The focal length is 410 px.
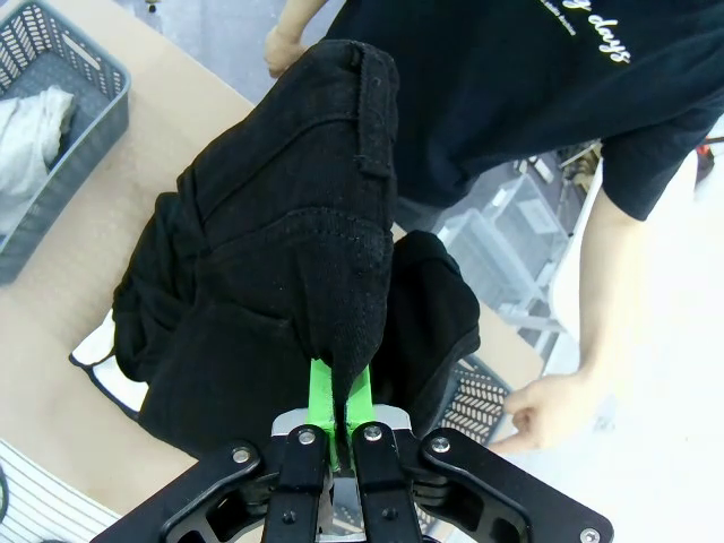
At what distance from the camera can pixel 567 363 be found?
1.866m

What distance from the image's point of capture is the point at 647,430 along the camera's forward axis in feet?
4.225

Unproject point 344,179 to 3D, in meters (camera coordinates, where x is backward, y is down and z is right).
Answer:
(-0.130, -0.033, -0.006)

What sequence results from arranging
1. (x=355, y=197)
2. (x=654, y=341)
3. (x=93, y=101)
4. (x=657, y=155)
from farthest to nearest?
(x=654, y=341) > (x=93, y=101) > (x=657, y=155) > (x=355, y=197)

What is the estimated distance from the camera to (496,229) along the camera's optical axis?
67.70 inches

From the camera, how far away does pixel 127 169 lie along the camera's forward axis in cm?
46.3

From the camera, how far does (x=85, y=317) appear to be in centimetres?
44.2

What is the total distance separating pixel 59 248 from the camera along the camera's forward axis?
42.6 centimetres

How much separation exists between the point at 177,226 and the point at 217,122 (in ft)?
0.570

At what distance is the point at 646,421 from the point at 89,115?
1920 mm

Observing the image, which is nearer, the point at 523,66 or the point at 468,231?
the point at 523,66

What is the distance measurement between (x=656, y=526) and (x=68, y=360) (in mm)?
1719

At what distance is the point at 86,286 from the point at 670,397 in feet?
6.114

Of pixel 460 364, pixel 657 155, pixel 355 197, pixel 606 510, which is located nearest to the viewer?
pixel 355 197

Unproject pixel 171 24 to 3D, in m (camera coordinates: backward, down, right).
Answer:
(-1.242, -0.987, -0.733)

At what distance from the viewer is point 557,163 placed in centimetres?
214.2

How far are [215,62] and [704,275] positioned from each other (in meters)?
2.282

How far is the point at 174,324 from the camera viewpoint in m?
0.420

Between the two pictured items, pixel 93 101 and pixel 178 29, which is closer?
pixel 93 101

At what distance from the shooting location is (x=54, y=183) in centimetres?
34.2

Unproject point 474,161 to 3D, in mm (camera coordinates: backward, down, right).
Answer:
(-548, -169, 158)

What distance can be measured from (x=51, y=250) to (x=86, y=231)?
56 mm
